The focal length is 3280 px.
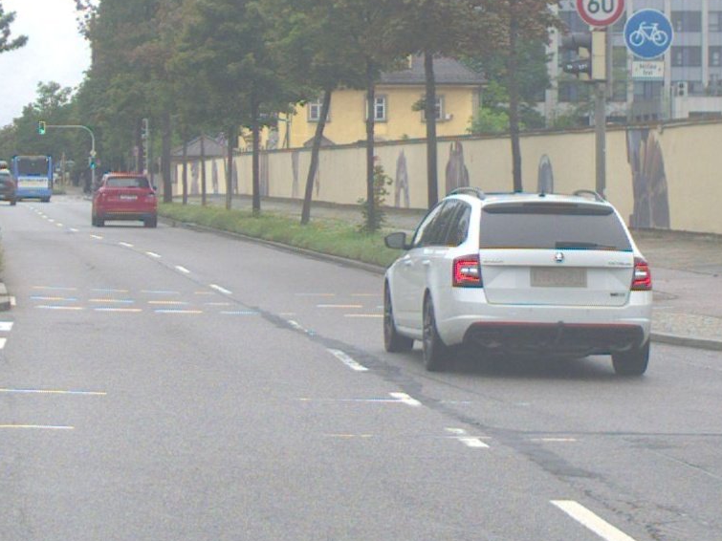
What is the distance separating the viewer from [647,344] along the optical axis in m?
24.7

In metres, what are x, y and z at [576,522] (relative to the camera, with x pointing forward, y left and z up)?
(14.83, -0.97, -1.12)

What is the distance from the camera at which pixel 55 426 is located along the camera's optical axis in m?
19.5

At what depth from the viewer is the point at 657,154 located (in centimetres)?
6747

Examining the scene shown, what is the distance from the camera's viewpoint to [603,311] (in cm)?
2457

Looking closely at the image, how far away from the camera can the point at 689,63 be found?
39762mm

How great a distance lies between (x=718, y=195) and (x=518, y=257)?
3735cm

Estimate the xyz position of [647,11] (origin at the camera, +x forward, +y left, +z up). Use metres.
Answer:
(39.68, -3.44, 3.09)

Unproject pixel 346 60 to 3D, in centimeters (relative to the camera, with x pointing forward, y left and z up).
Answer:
(7426, 33, 472)

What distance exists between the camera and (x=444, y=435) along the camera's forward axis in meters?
19.4

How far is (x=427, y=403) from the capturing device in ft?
73.1

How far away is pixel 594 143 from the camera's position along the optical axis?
74.3 m

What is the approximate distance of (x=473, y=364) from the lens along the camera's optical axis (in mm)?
25367

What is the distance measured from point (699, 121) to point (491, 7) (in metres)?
12.1
